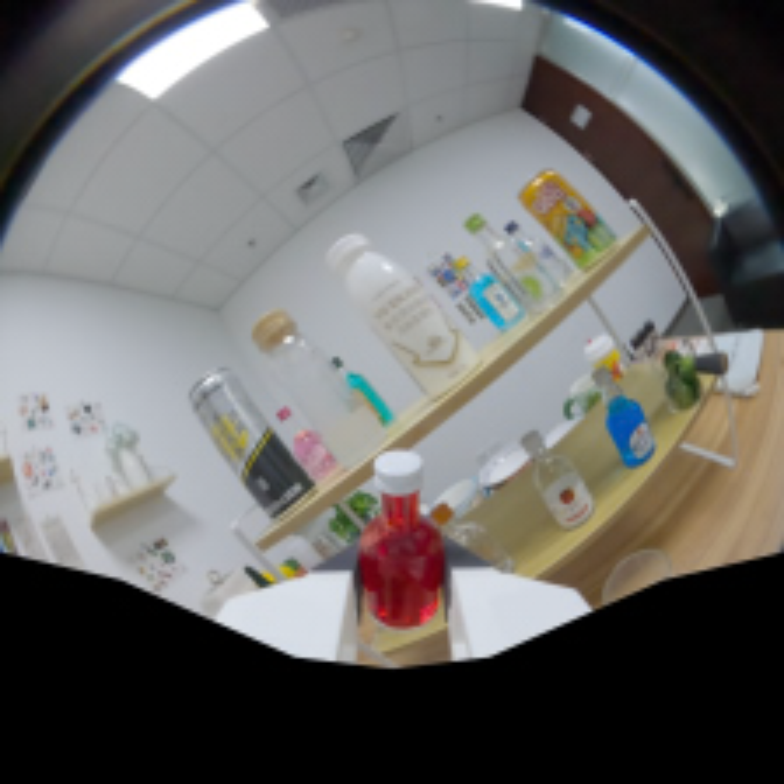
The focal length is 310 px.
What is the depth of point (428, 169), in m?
1.927
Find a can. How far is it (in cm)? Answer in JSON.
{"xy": [236, 425], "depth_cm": 23.6}
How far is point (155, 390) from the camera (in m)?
1.110
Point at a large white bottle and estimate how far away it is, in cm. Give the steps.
Position in the image: (400, 313)
Opposite edges: (374, 331), (423, 291)
Size in pixels = √((423 − 374)² + (331 − 291)²) = 63 px
Real size ≈ 4.7 cm
Depth = focal length × real size / size in pixels = 310 × 4.7 / 63 = 23.1 cm
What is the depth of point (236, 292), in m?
2.156
